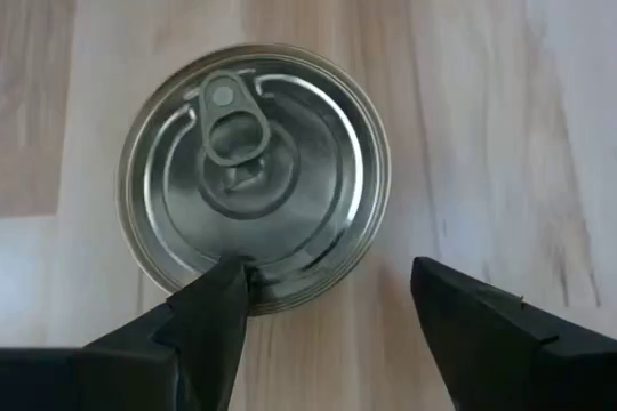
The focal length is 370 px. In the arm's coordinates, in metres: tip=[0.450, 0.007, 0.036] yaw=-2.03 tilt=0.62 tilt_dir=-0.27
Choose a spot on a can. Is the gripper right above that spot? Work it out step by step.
Can: at (253, 171)
Where the gripper would land: (334, 274)
Gap right in the image ≈ -0.024 m
Gap up in the image ≈ 0.032 m
Image right, in the arm's axes = (cos(yaw), sin(yaw)) = (cos(-2.03), sin(-2.03)) = (-0.443, -0.896)
Image up, in the arm's axes = (-sin(yaw), cos(yaw)) = (0.896, -0.443)
Move = gap right * image right + gap up * image up = -0.024 * (-0.443, -0.896) + 0.032 * (0.896, -0.443) = (0.039, 0.007) m
Target = tip + move = (0.450, 0.007) + (0.039, 0.007) = (0.489, 0.014) m
Length of the move = sqrt(0.039^2 + 0.007^2) = 0.040 m
Lined up (within 0.02 m)? 0.040 >= 0.02, so no
